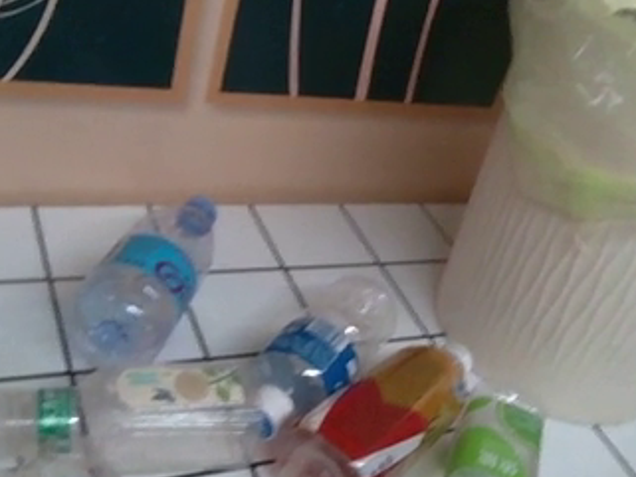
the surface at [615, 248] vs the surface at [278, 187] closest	The surface at [615, 248].
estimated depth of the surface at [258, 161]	29.9 in.
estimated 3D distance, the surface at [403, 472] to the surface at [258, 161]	14.0 in.
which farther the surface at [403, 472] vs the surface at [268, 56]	The surface at [268, 56].
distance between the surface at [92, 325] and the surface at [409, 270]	13.0 in.
